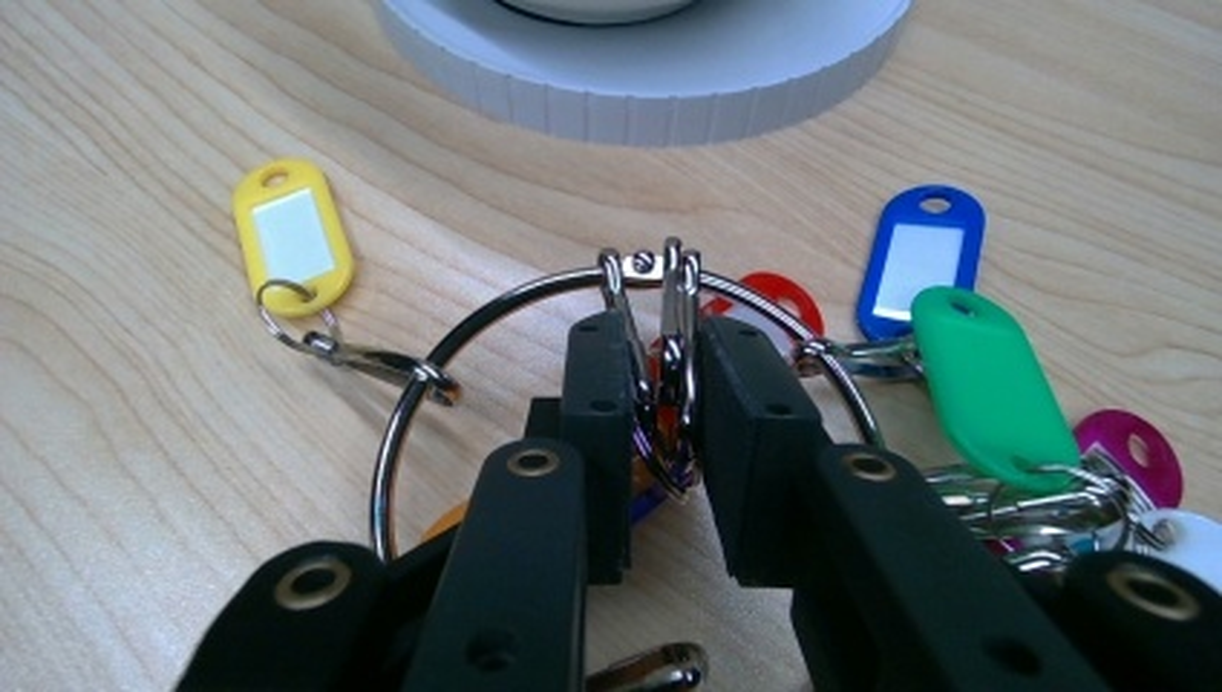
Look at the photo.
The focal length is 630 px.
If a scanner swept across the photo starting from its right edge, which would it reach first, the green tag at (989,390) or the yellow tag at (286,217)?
the green tag

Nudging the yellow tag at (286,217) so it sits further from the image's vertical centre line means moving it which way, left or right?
left

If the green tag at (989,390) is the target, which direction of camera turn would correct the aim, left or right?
right

